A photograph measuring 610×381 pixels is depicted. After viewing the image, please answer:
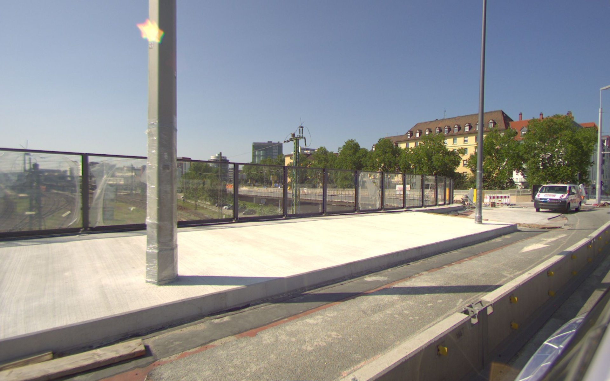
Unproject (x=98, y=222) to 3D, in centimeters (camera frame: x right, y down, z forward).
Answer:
(-492, 84, 765)

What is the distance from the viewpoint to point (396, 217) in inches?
471

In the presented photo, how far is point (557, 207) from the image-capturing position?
21.3 metres

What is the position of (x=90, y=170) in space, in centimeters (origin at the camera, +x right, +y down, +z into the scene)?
(-508, -37, 760)

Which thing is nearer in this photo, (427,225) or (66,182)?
(66,182)

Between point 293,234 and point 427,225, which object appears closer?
point 293,234

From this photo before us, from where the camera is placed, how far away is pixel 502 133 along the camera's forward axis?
71343 mm

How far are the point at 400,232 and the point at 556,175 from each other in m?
68.9

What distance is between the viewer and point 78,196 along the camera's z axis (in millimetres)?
7460

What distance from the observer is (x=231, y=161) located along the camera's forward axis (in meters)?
10.0

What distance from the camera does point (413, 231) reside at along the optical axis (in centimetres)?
905

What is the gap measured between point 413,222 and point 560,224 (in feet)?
25.2

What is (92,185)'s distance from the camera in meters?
7.63

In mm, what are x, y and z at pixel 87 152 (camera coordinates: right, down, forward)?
(-5077, -792, 7513)

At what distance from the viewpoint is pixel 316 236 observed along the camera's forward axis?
782cm

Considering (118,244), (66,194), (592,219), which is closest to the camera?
(118,244)

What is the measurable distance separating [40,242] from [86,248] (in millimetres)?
1286

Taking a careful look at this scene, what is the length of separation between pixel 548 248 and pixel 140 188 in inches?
417

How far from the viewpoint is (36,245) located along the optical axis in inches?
236

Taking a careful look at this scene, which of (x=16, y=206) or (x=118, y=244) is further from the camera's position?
(x=16, y=206)

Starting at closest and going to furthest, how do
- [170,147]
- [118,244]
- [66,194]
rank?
[170,147] → [118,244] → [66,194]

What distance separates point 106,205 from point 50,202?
1.08 meters

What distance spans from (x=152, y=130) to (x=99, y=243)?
3.48m
